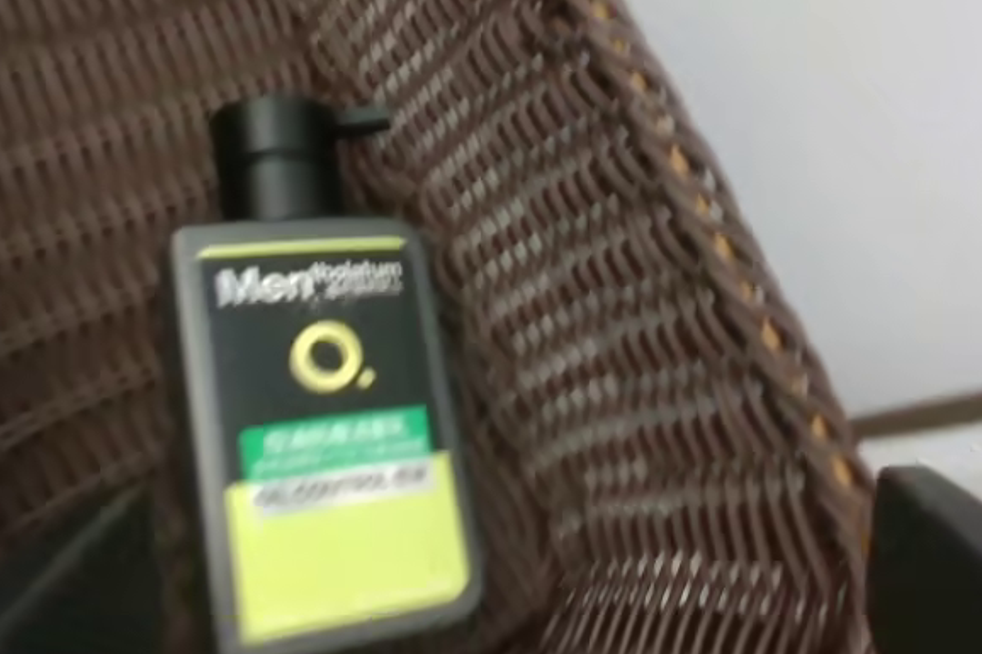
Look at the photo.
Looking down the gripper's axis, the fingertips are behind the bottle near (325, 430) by 10.0 cm.
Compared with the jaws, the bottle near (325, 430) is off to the left.
